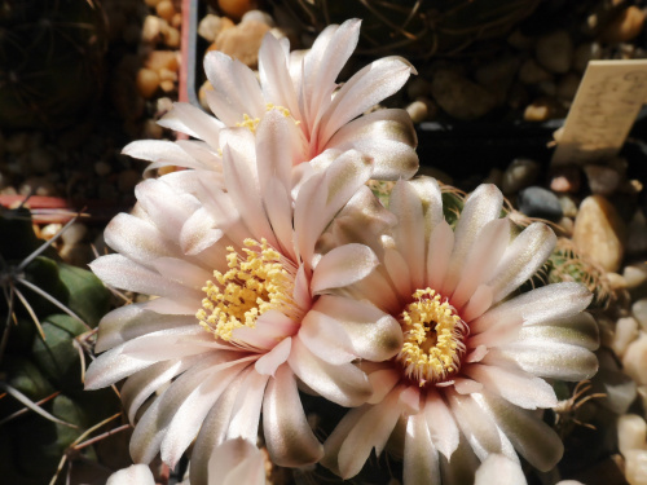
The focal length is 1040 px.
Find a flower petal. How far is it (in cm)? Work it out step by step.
Pixel: (409, 229)
Edges: (400, 180), (418, 287)
Size in pixels = √((418 - 400)² + (287 - 180)²) = 109 px
True size ≈ 1.6 cm
Distance from the camera = focal length · true size / size in pixels = 1040 · 1.6 / 109 = 15.3 cm
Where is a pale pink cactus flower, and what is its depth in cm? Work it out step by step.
Pixel: (298, 105)
Edges: (124, 149), (404, 110)
Size in pixels = √((404 - 124)² + (149 - 110)²) = 283 px
True size ≈ 4.4 cm
Distance from the camera = focal length · true size / size in pixels = 1040 · 4.4 / 283 = 16.2 cm
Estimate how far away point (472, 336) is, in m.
0.156
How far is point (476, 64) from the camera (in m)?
0.242
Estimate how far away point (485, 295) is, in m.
0.151
